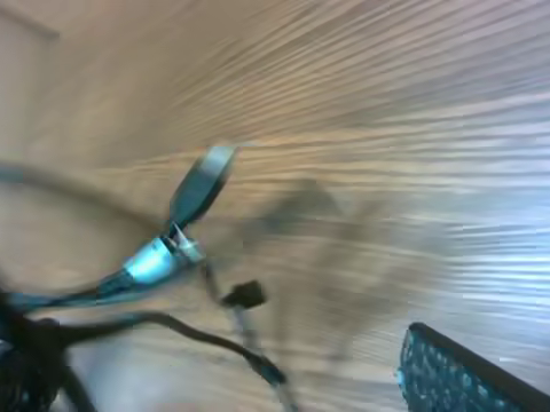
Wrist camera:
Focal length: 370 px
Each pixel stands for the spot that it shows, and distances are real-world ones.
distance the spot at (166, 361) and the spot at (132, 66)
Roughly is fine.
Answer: 435 mm
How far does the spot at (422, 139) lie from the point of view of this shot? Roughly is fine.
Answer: 249 mm
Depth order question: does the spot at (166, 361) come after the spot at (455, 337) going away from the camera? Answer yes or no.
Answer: yes
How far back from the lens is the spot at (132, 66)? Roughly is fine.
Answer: 558 mm
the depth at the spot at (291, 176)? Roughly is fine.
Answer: 311 mm
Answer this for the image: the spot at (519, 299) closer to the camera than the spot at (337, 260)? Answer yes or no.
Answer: yes
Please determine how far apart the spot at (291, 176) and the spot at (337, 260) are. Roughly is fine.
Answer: 81 mm
